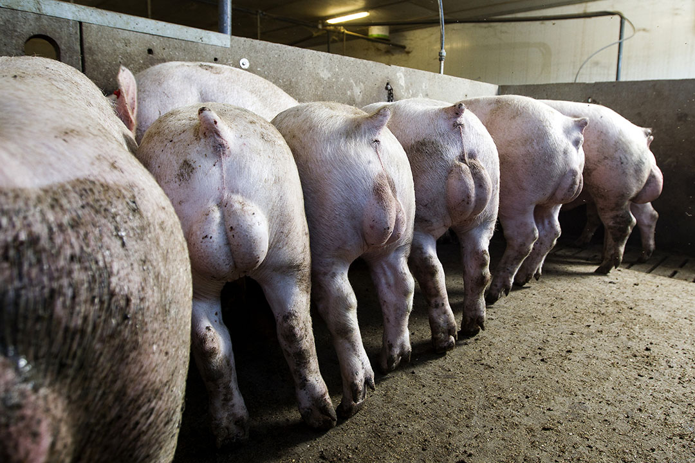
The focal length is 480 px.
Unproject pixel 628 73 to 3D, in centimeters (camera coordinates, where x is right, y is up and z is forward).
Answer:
(472, 265, 812)

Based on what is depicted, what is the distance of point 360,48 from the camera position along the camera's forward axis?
1095 cm

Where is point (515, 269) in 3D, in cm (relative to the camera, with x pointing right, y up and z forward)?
(114, -26, 328)

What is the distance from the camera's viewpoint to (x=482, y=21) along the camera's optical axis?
27.0 ft

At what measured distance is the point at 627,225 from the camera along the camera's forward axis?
4.10 m

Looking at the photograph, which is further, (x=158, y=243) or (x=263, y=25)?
(x=263, y=25)

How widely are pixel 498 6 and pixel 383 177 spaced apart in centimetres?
877

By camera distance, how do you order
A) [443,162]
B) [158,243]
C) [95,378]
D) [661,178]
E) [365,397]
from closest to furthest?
[95,378]
[158,243]
[365,397]
[443,162]
[661,178]

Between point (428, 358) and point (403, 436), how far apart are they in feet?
2.28

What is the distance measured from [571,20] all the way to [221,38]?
776cm

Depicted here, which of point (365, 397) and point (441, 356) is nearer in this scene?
point (365, 397)

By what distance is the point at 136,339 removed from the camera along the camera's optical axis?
31.1 inches

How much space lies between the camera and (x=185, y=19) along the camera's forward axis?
1067cm

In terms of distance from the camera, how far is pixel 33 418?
0.63 m

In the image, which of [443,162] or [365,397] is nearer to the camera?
[365,397]

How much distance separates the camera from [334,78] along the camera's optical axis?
12.7 ft

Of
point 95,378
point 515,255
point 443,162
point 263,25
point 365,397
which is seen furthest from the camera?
point 263,25

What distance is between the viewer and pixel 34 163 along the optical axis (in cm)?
73

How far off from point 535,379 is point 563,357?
35 centimetres

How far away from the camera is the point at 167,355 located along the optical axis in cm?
87

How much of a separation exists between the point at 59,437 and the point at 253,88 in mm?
2494

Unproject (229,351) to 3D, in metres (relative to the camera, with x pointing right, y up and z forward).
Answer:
(-0.40, -0.41, 1.64)

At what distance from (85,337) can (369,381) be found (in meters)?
1.45
